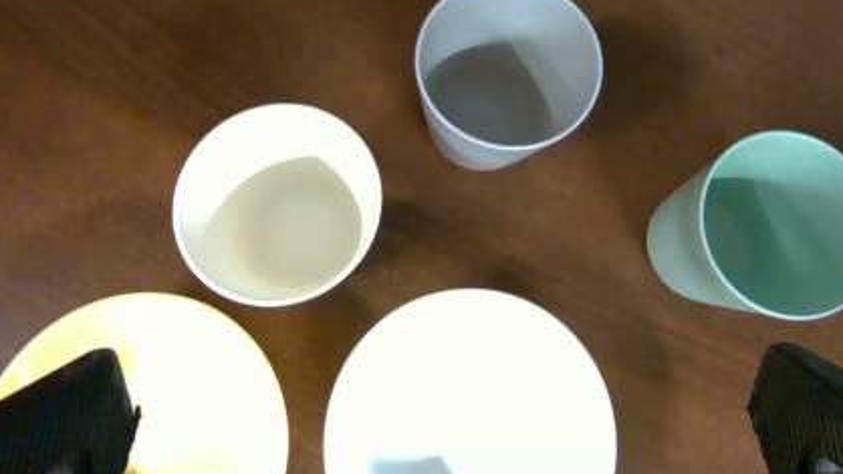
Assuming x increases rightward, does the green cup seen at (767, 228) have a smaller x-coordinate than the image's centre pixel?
No.
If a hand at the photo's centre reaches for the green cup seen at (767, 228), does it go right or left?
Right.
